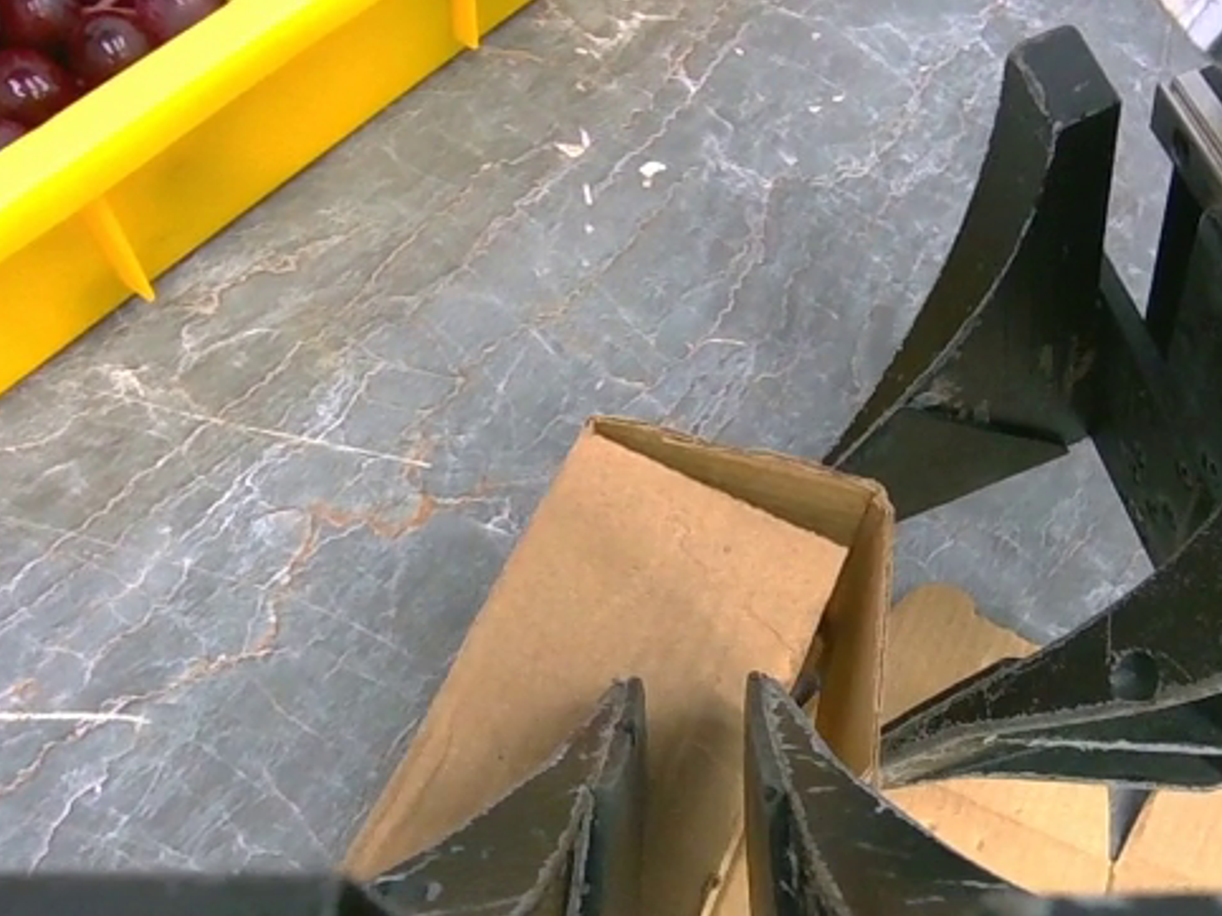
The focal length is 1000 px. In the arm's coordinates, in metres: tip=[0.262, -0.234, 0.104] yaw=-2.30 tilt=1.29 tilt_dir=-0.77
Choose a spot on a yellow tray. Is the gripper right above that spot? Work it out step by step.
Yellow tray: pixel (59, 229)
Where the gripper would land: (687, 716)
Offset right in the picture ≈ -0.133 m
Offset up in the picture ≈ 0.116 m
Picture right, in the arm's axes = (cos(yaw), sin(yaw)) = (cos(-2.30), sin(-2.30)) = (-0.666, -0.746)
Picture up, in the arm's axes = (-sin(yaw), cos(yaw)) = (0.746, -0.666)
Move = offset right × picture right + offset up × picture up = -0.133 × (-0.666, -0.746) + 0.116 × (0.746, -0.666) = (0.175, 0.022) m
Goal = tip + move = (0.262, -0.234) + (0.175, 0.022) = (0.437, -0.212) m
Distance to move = √(0.175² + 0.022²) = 0.176 m
Lined up (within 0.02 m)? 0.176 ≥ 0.02, so no
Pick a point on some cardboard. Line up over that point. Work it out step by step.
Cardboard: pixel (681, 565)
Where the gripper would land: (687, 716)
Offset right in the picture ≈ -0.001 m
Offset up in the picture ≈ 0.025 m
Picture right, in the arm's axes = (cos(yaw), sin(yaw)) = (cos(-2.30), sin(-2.30)) = (-0.666, -0.746)
Picture up, in the arm's axes = (-sin(yaw), cos(yaw)) = (0.746, -0.666)
Move = offset right × picture right + offset up × picture up = -0.001 × (-0.666, -0.746) + 0.025 × (0.746, -0.666) = (0.019, -0.016) m
Goal = tip + move = (0.262, -0.234) + (0.019, -0.016) = (0.281, -0.250) m
Distance to move = √(0.019² + (-0.016)²) = 0.025 m
Lined up to begin with (within 0.02 m)? 0.025 ≥ 0.02, so no
